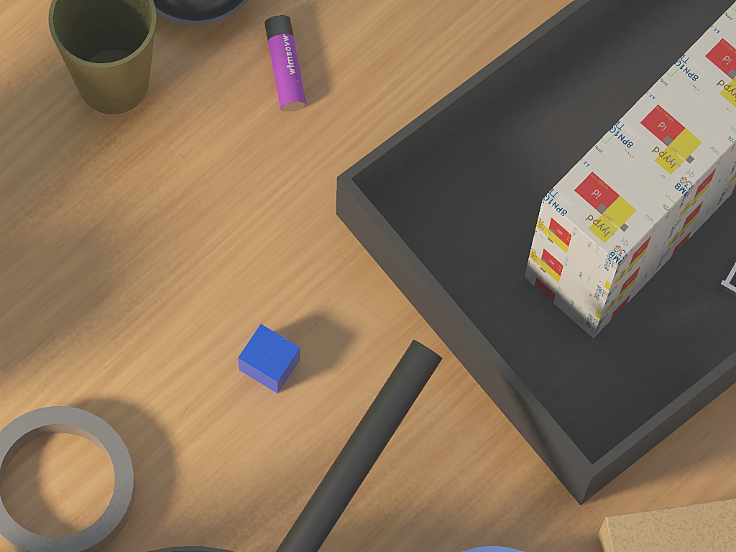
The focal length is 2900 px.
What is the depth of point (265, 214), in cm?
197.5
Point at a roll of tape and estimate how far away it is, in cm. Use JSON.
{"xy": [92, 433], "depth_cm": 190.1}
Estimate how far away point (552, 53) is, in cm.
199.2
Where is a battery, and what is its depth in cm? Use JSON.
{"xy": [285, 63], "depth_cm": 198.9}
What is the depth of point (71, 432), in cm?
192.0
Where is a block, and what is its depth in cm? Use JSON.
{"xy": [269, 359], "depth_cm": 191.3}
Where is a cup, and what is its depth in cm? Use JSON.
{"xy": [106, 43], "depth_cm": 199.6}
